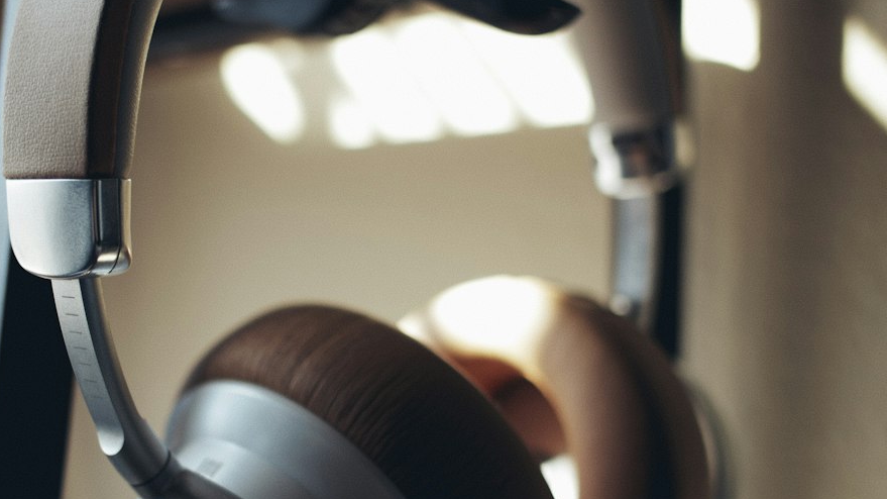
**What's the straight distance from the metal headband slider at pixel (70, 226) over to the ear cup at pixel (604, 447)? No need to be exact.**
14cm

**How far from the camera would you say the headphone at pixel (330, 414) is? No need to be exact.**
29cm

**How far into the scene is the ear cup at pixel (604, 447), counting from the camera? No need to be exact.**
33cm

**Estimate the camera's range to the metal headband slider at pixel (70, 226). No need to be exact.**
25cm

